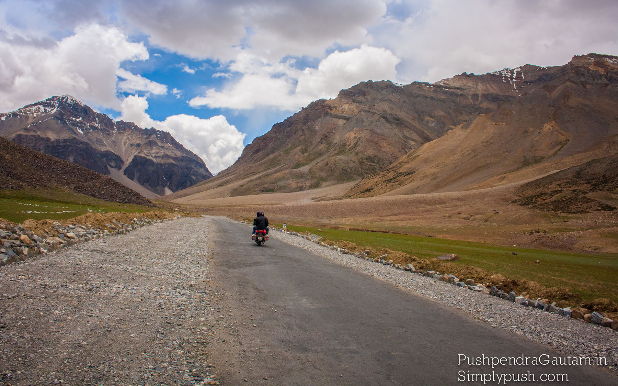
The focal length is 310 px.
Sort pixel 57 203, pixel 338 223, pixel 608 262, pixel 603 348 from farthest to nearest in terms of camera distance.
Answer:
pixel 338 223
pixel 57 203
pixel 608 262
pixel 603 348

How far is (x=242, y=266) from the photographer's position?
13375 millimetres

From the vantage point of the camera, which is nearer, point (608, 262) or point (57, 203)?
point (608, 262)

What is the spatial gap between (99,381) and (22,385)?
783 millimetres

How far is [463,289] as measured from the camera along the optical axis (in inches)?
477

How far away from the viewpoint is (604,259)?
22094mm

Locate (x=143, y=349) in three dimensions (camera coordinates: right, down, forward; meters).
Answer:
(-2.61, 2.46, 4.88)

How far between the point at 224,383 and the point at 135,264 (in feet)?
29.3

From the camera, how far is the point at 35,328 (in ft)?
16.7

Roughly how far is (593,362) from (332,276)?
26.1 feet

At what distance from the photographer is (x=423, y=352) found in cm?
561

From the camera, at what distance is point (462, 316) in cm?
834

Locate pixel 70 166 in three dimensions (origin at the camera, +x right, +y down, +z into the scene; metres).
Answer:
(-38.51, -4.27, 50.03)

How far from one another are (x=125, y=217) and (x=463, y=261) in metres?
26.2

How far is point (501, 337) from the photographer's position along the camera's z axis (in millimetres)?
6891

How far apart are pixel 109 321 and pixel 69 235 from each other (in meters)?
10.8

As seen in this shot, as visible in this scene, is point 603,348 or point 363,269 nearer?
point 603,348

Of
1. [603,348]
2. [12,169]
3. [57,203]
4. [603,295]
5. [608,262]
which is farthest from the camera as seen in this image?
[12,169]

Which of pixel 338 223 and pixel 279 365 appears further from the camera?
pixel 338 223

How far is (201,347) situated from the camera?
5.17 metres

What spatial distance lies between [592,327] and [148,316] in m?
11.0

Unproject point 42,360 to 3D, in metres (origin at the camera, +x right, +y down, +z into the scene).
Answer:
(-3.59, 2.26, 4.17)

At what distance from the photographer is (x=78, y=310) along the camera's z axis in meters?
6.14
